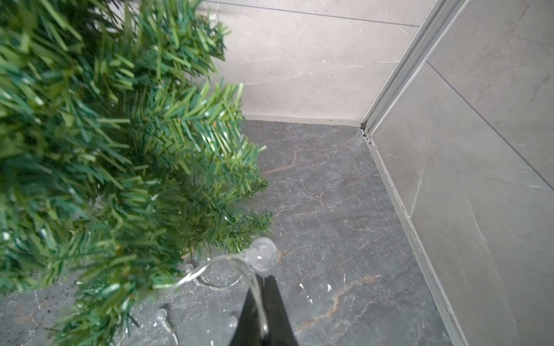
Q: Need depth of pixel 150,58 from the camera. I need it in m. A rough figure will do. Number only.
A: 0.11
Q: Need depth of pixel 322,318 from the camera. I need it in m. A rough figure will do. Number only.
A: 0.30
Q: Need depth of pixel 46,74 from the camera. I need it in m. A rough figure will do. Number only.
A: 0.09
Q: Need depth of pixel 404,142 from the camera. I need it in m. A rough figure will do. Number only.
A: 0.49
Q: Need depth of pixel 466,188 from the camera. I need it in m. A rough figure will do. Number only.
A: 0.36
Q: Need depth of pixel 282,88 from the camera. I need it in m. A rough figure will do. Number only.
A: 0.49
